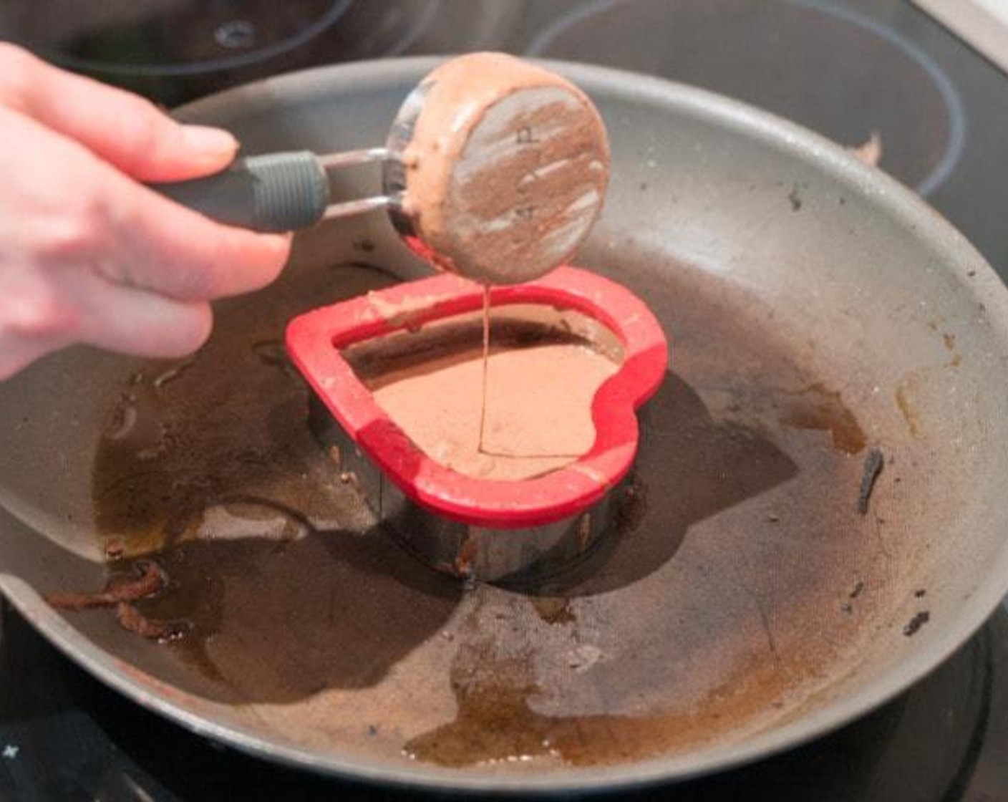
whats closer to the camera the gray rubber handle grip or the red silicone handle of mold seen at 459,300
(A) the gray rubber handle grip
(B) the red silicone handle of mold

(A) the gray rubber handle grip

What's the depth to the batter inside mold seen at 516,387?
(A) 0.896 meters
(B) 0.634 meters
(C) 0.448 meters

(B) 0.634 meters

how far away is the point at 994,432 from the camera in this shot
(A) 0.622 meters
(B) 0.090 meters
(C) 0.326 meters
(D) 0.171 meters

(A) 0.622 meters

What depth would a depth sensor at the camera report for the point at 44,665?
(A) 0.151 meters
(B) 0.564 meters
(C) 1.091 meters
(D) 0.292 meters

(B) 0.564 meters

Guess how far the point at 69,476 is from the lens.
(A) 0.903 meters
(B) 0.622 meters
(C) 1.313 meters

(B) 0.622 meters

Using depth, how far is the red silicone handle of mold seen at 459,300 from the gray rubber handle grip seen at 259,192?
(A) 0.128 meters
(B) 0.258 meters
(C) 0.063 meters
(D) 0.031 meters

(A) 0.128 meters

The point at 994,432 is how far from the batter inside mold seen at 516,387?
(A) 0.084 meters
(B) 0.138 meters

(B) 0.138 meters

